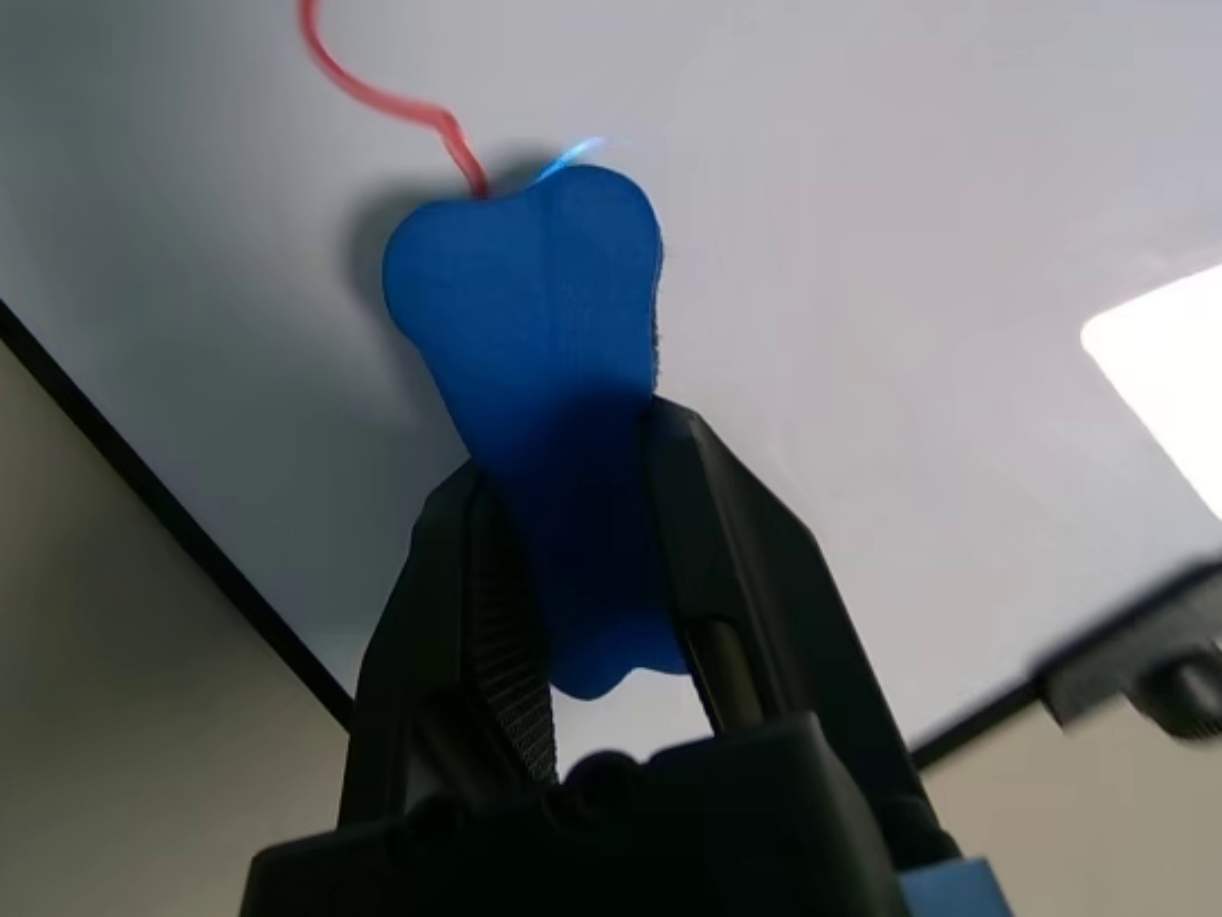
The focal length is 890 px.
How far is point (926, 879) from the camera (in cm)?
6.2
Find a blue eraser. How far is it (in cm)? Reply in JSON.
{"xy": [522, 293], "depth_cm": 12.2}
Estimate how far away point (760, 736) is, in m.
0.064
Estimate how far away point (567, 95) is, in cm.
13.7
